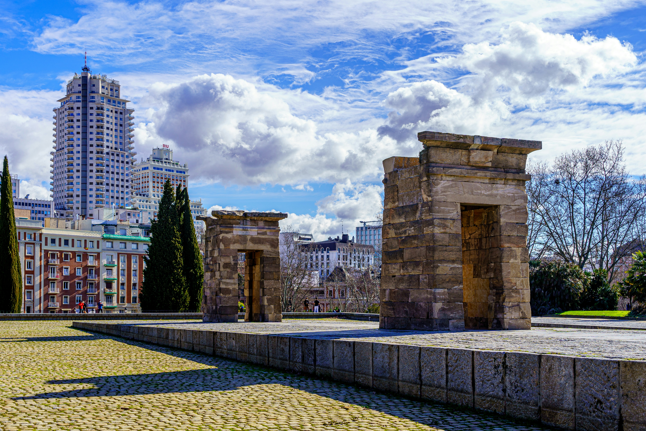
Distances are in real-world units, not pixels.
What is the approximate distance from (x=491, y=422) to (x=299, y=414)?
1917mm

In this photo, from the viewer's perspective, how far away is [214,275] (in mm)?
22859

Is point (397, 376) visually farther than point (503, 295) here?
No

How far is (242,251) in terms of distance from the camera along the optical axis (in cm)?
2443

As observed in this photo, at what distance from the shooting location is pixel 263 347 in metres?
11.4

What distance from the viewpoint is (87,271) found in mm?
79539

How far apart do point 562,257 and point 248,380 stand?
111 feet

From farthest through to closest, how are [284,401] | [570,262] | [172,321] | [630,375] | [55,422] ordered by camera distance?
[570,262] → [172,321] → [284,401] → [55,422] → [630,375]

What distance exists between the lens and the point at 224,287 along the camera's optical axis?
73.9ft

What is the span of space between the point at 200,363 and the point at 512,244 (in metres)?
6.37

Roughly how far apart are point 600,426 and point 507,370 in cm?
110

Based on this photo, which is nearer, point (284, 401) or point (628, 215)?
point (284, 401)

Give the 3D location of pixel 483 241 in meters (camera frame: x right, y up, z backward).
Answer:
(3.28, -0.52, -13.62)

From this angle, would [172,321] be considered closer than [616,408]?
No

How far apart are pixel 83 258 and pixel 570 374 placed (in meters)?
79.4

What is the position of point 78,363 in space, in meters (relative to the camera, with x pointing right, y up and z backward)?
(-4.32, -2.61, -11.71)

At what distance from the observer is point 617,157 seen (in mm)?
37284

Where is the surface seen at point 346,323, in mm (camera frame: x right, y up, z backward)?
(696, -3231, -19818)

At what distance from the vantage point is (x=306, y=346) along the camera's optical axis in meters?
10.1

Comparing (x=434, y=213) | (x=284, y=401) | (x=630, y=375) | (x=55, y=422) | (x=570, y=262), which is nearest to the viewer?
(x=630, y=375)

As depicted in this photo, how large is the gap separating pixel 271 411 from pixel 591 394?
3.16m

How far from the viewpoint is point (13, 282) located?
1592 inches

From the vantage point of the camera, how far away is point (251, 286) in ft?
78.2
